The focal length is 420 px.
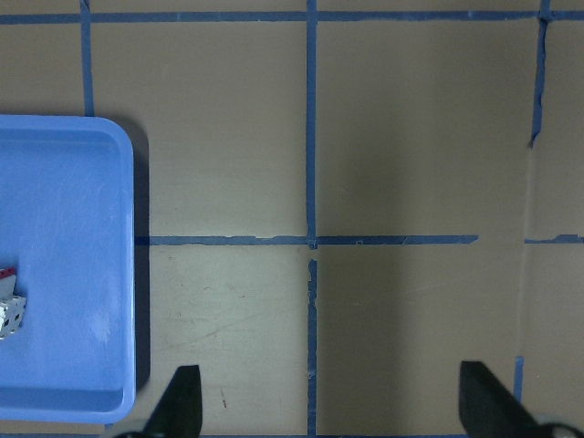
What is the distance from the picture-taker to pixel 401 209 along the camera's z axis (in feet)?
1.533

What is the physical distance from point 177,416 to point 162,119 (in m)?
0.391

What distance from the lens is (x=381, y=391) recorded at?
493 mm

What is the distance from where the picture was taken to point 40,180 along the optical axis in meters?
0.462

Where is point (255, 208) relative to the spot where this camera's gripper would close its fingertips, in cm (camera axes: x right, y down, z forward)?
(-5.6, -7.1, 30.7)

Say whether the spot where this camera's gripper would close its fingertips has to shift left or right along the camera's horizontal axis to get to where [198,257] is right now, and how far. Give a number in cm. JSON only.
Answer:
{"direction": "left", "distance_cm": 12.0}

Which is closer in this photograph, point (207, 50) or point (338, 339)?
point (207, 50)

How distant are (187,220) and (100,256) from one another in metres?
0.106

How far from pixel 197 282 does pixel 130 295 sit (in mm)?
72

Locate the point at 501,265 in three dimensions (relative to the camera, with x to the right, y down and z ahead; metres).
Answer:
(0.232, 0.050, 0.475)

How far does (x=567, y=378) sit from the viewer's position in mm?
492

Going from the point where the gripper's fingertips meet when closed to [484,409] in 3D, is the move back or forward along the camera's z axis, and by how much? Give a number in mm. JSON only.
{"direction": "back", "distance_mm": 36}

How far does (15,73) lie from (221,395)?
42.3cm

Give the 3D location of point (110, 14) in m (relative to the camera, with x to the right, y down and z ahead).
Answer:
(-0.193, -0.217, 0.444)

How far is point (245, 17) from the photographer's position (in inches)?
17.46

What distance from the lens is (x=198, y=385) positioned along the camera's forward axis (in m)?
0.142

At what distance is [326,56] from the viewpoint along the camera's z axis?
44.8cm

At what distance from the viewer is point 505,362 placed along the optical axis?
0.489m

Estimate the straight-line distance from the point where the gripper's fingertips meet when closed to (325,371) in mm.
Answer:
351

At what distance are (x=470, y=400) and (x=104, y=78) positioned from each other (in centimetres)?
45.9

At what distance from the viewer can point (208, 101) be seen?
454 millimetres

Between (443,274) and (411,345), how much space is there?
9.0cm

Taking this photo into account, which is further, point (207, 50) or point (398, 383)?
point (398, 383)

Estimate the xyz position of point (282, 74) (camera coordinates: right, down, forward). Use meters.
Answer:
(-0.013, -0.156, 0.450)

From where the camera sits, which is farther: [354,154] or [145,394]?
[145,394]
